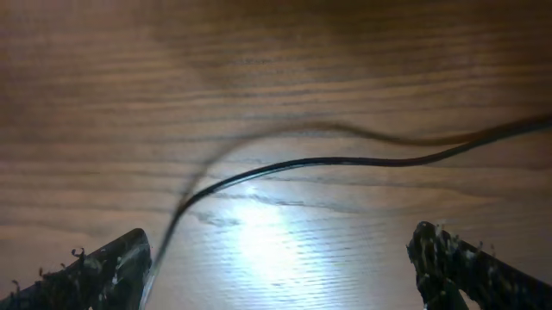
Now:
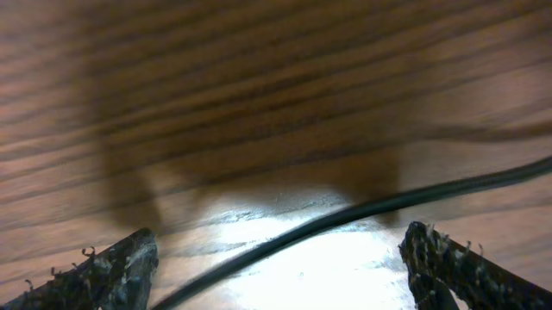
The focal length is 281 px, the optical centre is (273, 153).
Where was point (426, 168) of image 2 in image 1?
[360, 154]
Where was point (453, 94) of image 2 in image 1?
[379, 117]
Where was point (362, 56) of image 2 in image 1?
[337, 88]
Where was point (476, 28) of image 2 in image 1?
[395, 87]
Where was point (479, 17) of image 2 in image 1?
[397, 81]
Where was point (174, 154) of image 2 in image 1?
[226, 118]
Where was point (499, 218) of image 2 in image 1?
[395, 191]
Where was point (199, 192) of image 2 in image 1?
[235, 142]
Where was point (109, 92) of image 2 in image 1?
[201, 77]
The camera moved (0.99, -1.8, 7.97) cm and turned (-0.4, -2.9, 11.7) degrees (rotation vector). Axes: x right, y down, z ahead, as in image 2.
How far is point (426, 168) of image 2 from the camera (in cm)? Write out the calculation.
Match in image 1: (360, 154)
Lens distortion: small
Without the rotation = (360, 154) rotated by (0.4, 2.9, -11.7) degrees = (374, 133)
Parallax in x = 374 − 426 = -52 px
Pixels from centre = 374 − 273 = 101 px
Depth = (focal length × move right − pixels from centre × move ahead) / parallax = (281 × 0.99 − 101 × 7.97) / (-52) = (278.19 − 804.97) / (-52) = -526.78 / (-52) = 10.1 cm
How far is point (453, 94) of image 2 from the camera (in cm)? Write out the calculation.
Match in image 1: (379, 117)
Lens distortion: small
Without the rotation = (379, 117) rotated by (0.4, 2.9, -11.7) degrees = (386, 92)
Parallax in x = 386 − 453 = -67 px
Pixels from centre = 386 − 273 = 113 px
Depth = (focal length × move right − pixels from centre × move ahead) / parallax = (281 × 0.99 − 113 × 7.97) / (-67) = (278.19 − 900.61) / (-67) = -622.42 / (-67) = 9.3 cm
